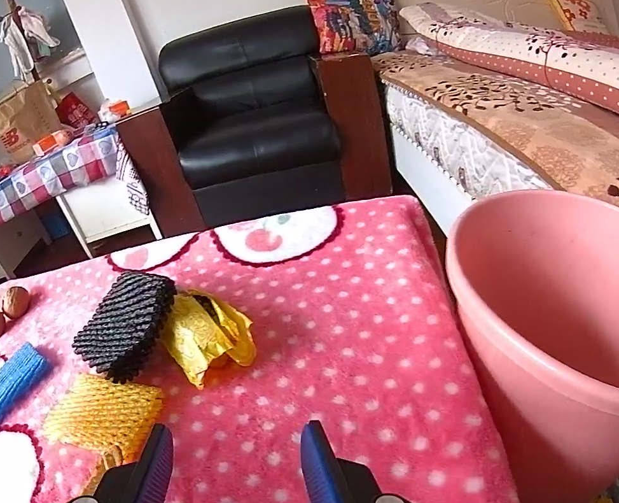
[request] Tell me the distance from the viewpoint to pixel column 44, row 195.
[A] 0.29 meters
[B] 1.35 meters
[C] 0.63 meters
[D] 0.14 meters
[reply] B
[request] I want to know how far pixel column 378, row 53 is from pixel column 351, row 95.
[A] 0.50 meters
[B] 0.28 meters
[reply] A
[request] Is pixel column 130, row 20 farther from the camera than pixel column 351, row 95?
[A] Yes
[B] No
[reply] A
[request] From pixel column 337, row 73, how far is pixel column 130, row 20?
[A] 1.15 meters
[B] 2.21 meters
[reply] A
